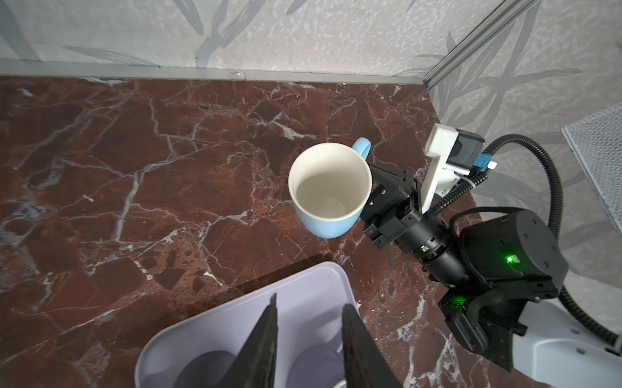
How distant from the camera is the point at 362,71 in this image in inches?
21.09

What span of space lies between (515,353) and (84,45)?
2.059 ft

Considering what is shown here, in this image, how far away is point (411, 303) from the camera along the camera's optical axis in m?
0.389

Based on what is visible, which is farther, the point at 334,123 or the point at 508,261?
the point at 334,123

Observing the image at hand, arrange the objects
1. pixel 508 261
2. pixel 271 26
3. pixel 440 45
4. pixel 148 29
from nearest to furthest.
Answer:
1. pixel 508 261
2. pixel 148 29
3. pixel 271 26
4. pixel 440 45

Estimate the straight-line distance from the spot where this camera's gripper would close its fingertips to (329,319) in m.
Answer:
0.260

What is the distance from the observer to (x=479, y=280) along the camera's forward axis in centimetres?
24.3

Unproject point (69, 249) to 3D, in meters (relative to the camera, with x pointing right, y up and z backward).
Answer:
(-0.264, -0.058, -0.238)

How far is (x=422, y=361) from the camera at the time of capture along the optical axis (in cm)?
36.6

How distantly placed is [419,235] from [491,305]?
10.1 cm

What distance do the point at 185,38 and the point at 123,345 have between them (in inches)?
15.13

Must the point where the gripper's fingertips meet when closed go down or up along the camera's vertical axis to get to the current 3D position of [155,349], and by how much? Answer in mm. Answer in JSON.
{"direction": "down", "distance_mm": 110}

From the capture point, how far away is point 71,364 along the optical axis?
0.216m

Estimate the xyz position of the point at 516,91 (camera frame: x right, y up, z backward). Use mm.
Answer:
(474, 218, -500)

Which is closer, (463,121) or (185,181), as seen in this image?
(185,181)

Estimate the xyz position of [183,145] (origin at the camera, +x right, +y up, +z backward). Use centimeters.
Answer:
(-18.2, 6.4, -31.4)

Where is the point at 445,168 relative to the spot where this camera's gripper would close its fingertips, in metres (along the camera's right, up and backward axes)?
(0.146, 0.075, -0.139)

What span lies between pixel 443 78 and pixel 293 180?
629mm

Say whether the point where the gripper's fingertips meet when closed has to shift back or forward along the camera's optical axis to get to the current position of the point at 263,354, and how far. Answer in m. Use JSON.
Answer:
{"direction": "back", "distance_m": 0.027}

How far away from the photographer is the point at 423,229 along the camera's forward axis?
0.260 metres

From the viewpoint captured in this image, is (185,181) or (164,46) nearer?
(185,181)

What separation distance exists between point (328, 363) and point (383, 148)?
0.378 metres

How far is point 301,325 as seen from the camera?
1.000 feet

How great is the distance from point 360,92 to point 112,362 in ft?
1.839

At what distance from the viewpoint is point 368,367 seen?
0.061 meters

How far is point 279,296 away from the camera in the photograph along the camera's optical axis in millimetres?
303

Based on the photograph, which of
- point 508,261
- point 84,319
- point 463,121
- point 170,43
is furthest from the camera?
point 463,121
